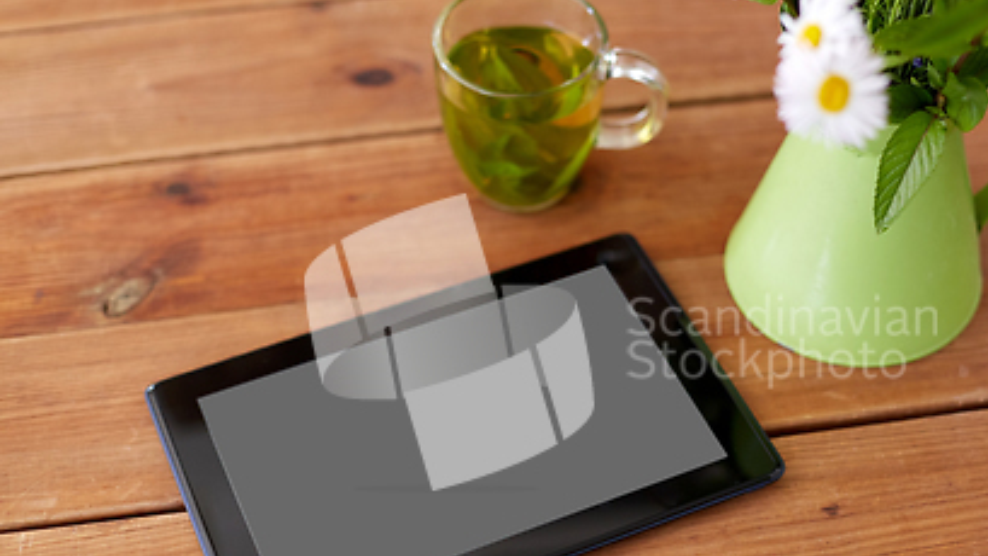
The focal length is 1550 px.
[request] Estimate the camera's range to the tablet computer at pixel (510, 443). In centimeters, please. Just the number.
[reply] 66.4
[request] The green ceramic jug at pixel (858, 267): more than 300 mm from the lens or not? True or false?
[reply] true
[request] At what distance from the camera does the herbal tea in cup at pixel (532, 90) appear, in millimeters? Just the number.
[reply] 726
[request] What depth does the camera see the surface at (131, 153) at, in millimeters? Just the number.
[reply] 776
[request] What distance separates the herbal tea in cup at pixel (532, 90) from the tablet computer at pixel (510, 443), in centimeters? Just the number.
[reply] 17.1
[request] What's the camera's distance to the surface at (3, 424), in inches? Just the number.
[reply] 26.3
